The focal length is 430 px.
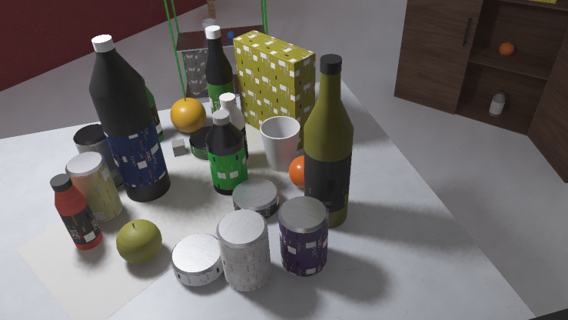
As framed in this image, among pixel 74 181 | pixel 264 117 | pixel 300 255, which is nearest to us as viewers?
pixel 300 255

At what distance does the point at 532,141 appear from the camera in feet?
6.841

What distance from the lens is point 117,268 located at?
2.277 ft

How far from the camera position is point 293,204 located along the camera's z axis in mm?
642

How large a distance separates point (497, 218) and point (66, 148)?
156.0 cm

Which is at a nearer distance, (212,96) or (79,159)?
(79,159)

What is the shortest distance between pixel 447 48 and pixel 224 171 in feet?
5.632

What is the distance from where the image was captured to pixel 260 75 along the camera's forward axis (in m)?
0.883

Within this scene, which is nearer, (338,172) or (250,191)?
(338,172)

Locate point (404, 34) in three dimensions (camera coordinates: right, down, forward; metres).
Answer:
(0.618, -0.644, 2.223)

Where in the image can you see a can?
(95, 185)

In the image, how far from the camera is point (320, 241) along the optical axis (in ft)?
2.058

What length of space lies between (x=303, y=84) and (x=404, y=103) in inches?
66.75

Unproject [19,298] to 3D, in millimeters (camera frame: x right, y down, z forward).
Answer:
(-415, 217, 656)

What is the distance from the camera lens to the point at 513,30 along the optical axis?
6.867 ft

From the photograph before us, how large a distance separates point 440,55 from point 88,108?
77.91 inches

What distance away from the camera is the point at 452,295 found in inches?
25.20

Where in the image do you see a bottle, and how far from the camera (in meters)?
[75,212], 0.675 meters

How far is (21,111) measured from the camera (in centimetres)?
251.0
